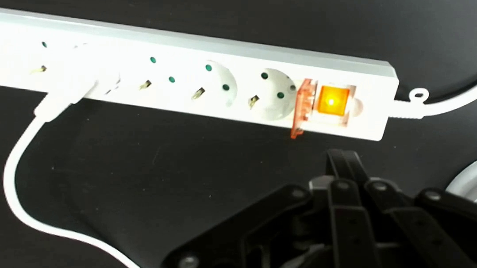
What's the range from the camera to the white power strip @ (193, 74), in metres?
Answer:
0.237 m
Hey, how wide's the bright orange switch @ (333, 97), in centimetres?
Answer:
1.9 cm
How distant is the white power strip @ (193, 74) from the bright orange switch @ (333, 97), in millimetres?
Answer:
103 mm
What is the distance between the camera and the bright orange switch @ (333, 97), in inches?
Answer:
8.9 in
